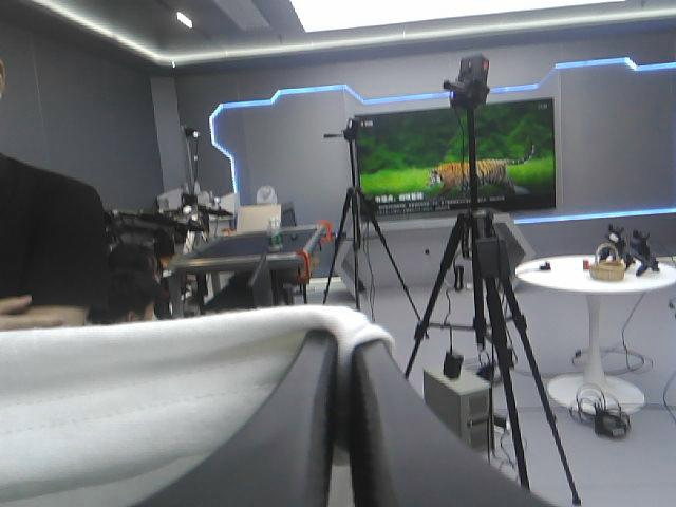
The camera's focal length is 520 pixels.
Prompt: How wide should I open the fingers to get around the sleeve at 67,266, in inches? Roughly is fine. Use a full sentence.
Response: The physical width of the sleeve at 67,266 comes out to 5 inches.

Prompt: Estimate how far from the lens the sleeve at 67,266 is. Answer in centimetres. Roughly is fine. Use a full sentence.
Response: The range from the camera to the sleeve at 67,266 is 87 centimetres.

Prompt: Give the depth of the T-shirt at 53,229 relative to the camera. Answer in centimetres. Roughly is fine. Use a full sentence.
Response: In camera coordinates, the T-shirt at 53,229 has a depth of 88 centimetres.

